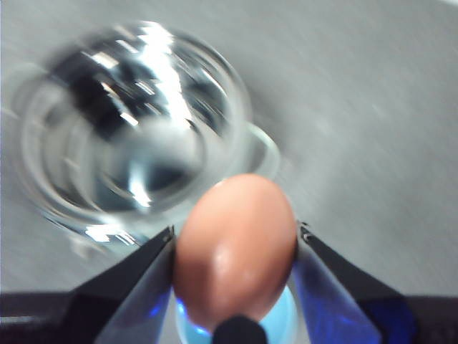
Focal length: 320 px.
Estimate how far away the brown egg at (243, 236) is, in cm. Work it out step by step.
Real size ≈ 6.5 cm
Endpoints: (199, 325), (271, 181)
Size in the image = sqrt((271 - 199)^2 + (325 - 181)^2) = 161 px
Distance from the camera = focal length * real size / size in the image = 320 * 6.5 / 161 = 12.9 cm
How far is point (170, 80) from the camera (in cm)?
38.0
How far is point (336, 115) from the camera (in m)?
0.484
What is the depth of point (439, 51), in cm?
52.3
